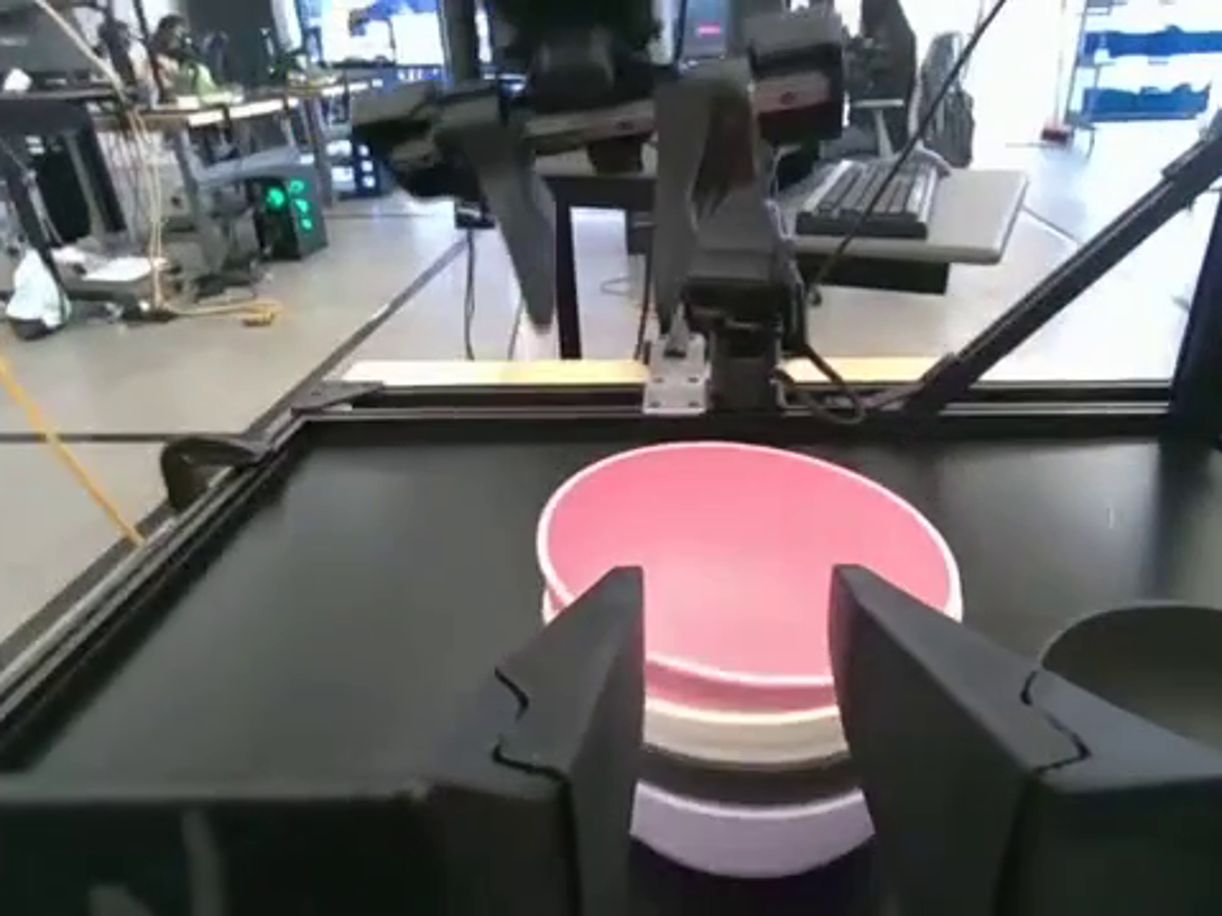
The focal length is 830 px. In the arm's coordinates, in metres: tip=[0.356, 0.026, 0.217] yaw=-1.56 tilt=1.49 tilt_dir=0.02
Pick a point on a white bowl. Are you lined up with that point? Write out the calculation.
White bowl: at (738, 731)
Going straight down, the gripper lands: below the image
Error right in the image ~ 0.007 m
Error up in the image ~ 0.098 m
Image right, in the arm's axes = (cos(yaw), sin(yaw)) = (cos(-1.56), sin(-1.56)) = (0.011, -1.000)
Image up, in the arm's axes = (-sin(yaw), cos(yaw)) = (1.000, 0.011)
Move = error right * image right + error up * image up = 0.007 * (0.011, -1.000) + 0.098 * (1.000, 0.011) = (0.098, -0.006) m
New position = tip + move = (0.356, 0.026) + (0.098, -0.006) = (0.454, 0.020) m
Distance to move = sqrt(0.098**2 + (-0.006)**2) = 0.098 m
Lined up (within 0.02 m)? 0.098 >= 0.02, so no
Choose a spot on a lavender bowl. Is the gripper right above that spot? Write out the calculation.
Lavender bowl: at (741, 820)
Going straight down, the gripper lands: below the image
Error right in the image ~ 0.008 m
Error up in the image ~ 0.098 m
Image right, in the arm's axes = (cos(yaw), sin(yaw)) = (cos(-1.56), sin(-1.56)) = (0.011, -1.000)
Image up, in the arm's axes = (-sin(yaw), cos(yaw)) = (1.000, 0.011)
Move = error right * image right + error up * image up = 0.008 * (0.011, -1.000) + 0.098 * (1.000, 0.011) = (0.098, -0.007) m
New position = tip + move = (0.356, 0.026) + (0.098, -0.007) = (0.454, 0.019) m
Distance to move = sqrt(0.098**2 + (-0.007)**2) = 0.098 m
Lined up (within 0.02 m)? 0.098 >= 0.02, so no
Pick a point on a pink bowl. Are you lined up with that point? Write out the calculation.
Pink bowl: at (748, 567)
Going straight down, the gripper lands: below the image
Error right in the image ~ 0.020 m
Error up in the image ~ 0.221 m
Image right, in the arm's axes = (cos(yaw), sin(yaw)) = (cos(-1.56), sin(-1.56)) = (0.011, -1.000)
Image up, in the arm's axes = (-sin(yaw), cos(yaw)) = (1.000, 0.011)
Move = error right * image right + error up * image up = 0.020 * (0.011, -1.000) + 0.221 * (1.000, 0.011) = (0.221, -0.018) m
New position = tip + move = (0.356, 0.026) + (0.221, -0.018) = (0.577, 0.008) m
Distance to move = sqrt(0.221**2 + (-0.018)**2) = 0.222 m
Lined up (within 0.02 m)? 0.222 >= 0.02, so no
